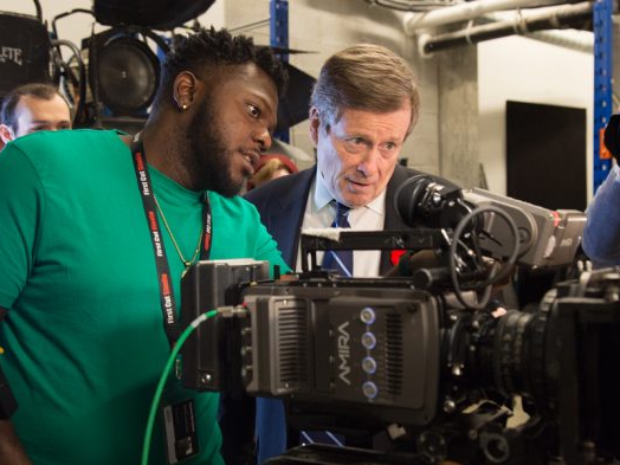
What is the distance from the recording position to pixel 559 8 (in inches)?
184

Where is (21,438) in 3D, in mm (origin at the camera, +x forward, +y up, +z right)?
(1148, -321, -449)

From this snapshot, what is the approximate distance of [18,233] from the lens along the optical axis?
113 centimetres

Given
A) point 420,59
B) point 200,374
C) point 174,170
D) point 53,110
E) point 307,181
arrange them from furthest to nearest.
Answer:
1. point 420,59
2. point 53,110
3. point 307,181
4. point 174,170
5. point 200,374

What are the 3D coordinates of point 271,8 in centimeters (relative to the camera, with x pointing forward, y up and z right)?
(322, 99, -17)

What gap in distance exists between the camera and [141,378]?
1212 millimetres

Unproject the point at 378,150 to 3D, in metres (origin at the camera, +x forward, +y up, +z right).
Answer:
(1.57, 0.18, 0.15)

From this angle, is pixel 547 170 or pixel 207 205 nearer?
pixel 207 205

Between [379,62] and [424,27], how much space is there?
3.90m

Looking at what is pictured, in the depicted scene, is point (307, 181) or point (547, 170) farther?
point (547, 170)

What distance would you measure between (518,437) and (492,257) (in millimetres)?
258

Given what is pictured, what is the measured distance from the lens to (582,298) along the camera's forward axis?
82cm

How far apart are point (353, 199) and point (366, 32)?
378 cm

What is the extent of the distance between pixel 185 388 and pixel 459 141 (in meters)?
4.71

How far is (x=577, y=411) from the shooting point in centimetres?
81

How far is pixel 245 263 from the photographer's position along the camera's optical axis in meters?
1.11

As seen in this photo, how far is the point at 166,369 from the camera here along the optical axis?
1.01 meters

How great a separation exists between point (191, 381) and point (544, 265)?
558mm

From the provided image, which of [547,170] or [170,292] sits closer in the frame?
[170,292]

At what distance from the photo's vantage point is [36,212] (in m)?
1.16

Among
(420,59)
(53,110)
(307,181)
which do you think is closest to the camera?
(307,181)

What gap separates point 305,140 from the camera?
15.1 feet

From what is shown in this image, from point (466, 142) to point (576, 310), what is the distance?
486cm
